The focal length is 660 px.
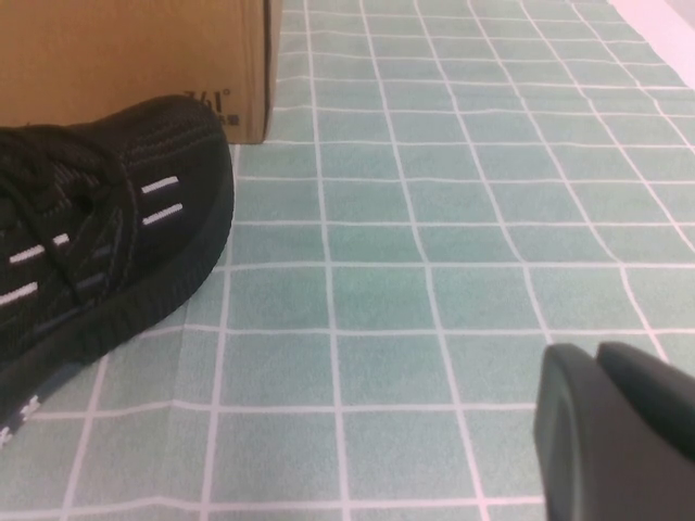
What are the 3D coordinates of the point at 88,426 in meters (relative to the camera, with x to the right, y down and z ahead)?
(-0.088, 0.052, 0.227)

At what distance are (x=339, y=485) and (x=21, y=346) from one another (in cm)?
10.9

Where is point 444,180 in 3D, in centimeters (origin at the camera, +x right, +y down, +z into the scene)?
(5.3, -5.1, 35.5)

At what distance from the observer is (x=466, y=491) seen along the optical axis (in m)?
0.217

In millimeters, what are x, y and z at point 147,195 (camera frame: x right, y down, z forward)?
(-72, -29, 241)

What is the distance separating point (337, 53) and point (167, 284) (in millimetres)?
278

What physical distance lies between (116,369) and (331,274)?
98 millimetres

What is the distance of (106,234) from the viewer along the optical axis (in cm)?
22.8

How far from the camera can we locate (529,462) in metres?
0.226

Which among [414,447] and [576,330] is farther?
[576,330]

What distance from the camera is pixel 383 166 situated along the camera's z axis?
362 mm

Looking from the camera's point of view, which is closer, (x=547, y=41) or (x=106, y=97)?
(x=106, y=97)

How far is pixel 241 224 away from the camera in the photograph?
316 millimetres

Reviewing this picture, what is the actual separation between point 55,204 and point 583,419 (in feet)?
0.613

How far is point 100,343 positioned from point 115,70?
148 millimetres

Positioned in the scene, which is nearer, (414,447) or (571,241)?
(414,447)

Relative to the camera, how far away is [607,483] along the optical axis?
0.224ft

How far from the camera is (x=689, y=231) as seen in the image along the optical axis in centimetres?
33.1

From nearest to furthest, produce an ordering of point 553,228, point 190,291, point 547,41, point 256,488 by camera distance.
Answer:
point 256,488, point 190,291, point 553,228, point 547,41

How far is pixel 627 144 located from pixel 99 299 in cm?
31.1

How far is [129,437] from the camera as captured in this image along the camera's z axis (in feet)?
0.737

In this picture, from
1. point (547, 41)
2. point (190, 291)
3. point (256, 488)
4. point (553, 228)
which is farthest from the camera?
point (547, 41)

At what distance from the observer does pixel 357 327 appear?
26.9 cm
